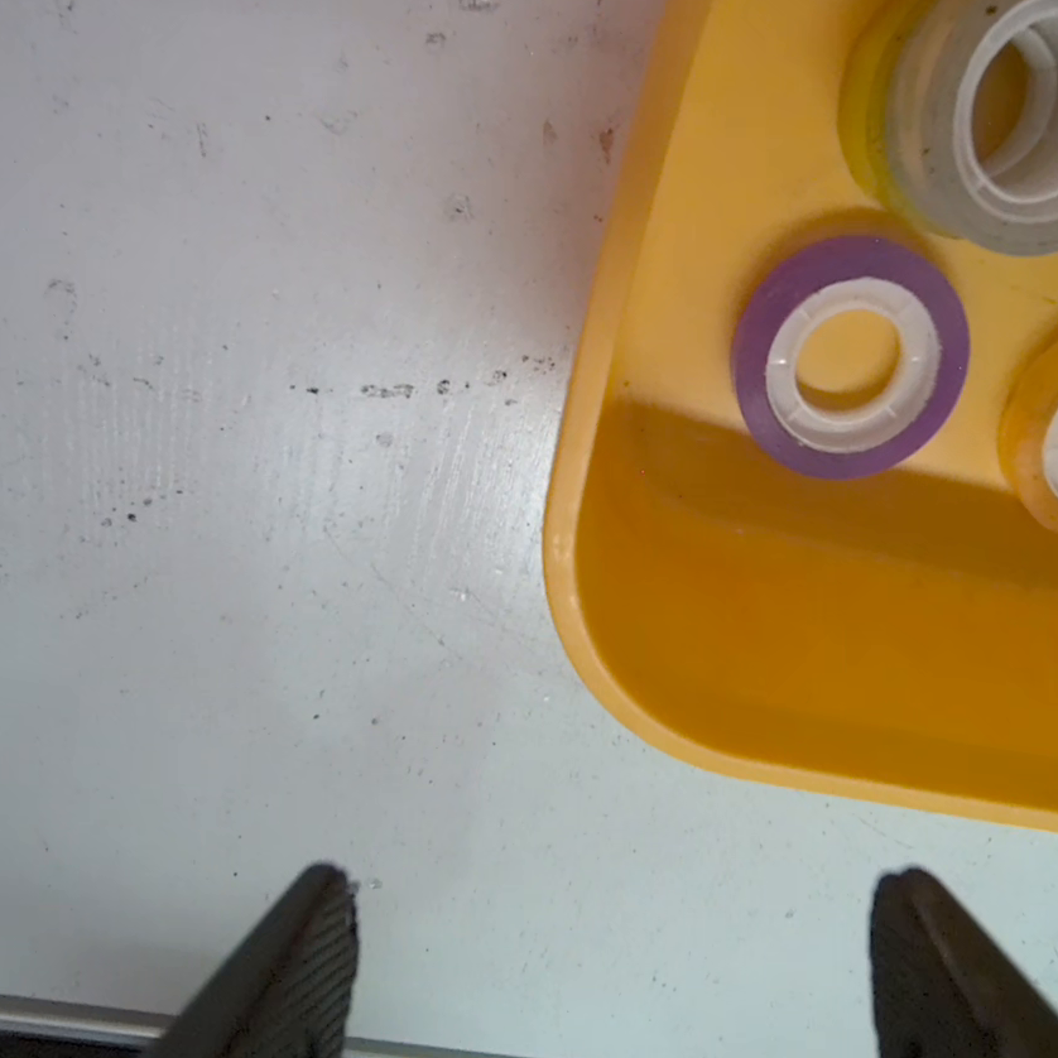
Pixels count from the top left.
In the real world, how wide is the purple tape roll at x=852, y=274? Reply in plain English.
Around 53mm across.

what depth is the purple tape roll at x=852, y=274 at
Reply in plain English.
Its depth is about 184mm.

